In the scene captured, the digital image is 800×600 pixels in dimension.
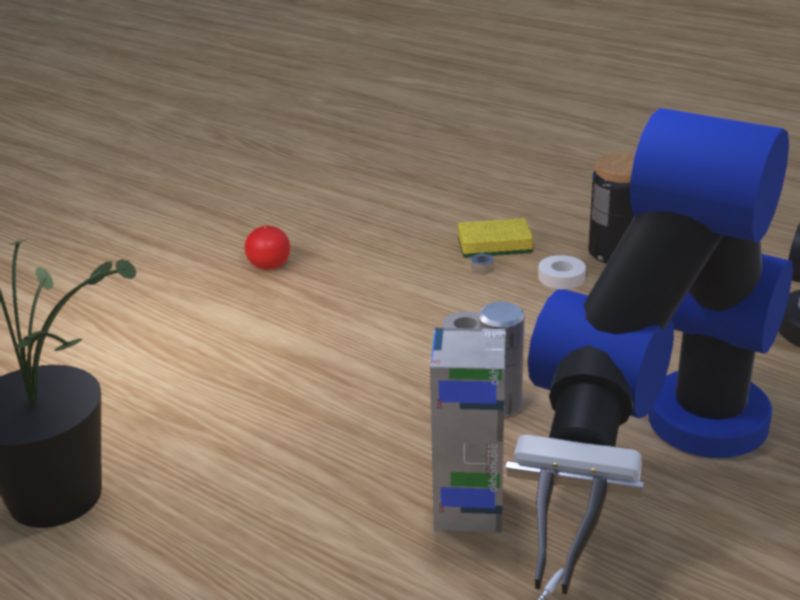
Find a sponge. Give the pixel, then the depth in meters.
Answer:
(495, 237), 1.620 meters

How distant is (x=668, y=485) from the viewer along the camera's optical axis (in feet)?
3.81

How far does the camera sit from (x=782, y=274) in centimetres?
111.3

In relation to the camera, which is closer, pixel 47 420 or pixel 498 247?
pixel 47 420

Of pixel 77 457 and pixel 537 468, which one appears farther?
pixel 77 457

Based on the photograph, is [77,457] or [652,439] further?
[652,439]

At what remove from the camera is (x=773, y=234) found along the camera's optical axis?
165.6 centimetres

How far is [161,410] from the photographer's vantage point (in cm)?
131.2

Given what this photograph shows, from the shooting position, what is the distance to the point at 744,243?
1.02 metres

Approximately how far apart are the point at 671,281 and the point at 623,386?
0.11 metres

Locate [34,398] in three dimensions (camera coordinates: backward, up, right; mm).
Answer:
(-1111, -102, -380)

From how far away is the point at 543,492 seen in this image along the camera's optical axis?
0.94 meters

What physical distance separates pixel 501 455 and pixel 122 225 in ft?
3.09

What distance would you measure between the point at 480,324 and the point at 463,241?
0.41m

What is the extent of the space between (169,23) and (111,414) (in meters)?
1.73

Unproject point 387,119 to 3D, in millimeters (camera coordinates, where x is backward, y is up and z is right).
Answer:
(-2137, 361, -25)

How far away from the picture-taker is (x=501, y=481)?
1071 millimetres

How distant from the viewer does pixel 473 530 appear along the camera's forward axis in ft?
3.63
